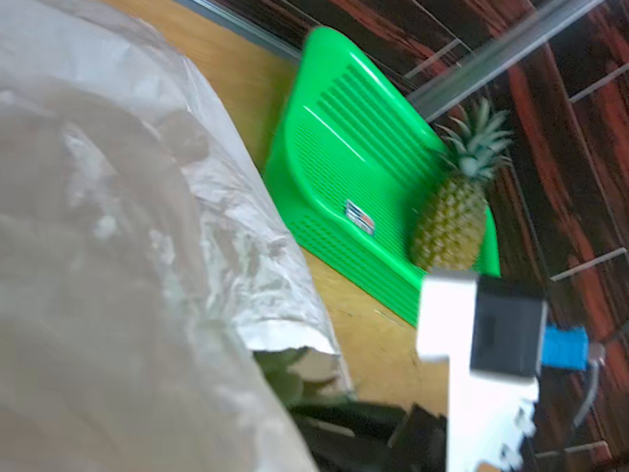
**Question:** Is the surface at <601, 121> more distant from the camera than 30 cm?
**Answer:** Yes

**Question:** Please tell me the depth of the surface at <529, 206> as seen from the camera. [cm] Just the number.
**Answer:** 70.4

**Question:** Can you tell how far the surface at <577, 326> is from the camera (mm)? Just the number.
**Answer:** 628

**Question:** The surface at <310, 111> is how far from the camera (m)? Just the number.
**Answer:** 0.642

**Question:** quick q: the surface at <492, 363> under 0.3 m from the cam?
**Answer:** Yes

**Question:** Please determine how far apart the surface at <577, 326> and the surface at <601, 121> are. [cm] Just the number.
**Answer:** 28.0

